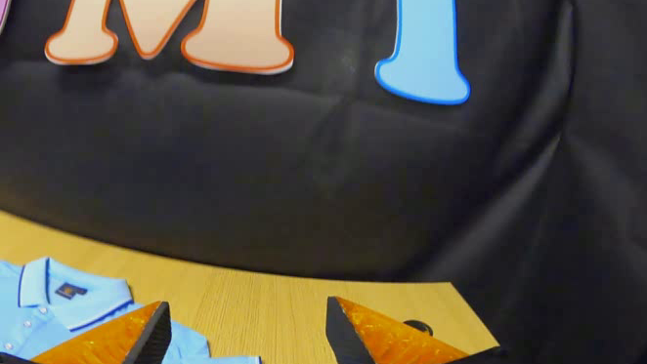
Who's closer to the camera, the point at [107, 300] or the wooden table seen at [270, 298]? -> The point at [107, 300].
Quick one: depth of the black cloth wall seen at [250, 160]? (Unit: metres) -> 0.413 m.
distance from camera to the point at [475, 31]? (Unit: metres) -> 0.430 m.
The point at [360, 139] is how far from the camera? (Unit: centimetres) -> 43.7 cm.
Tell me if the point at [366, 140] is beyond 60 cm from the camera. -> Nope.
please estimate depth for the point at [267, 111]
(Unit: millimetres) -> 397 mm.
